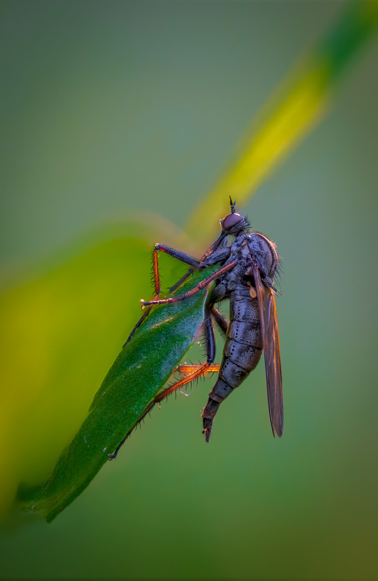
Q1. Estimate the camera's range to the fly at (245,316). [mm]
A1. 22

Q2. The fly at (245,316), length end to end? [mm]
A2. 12

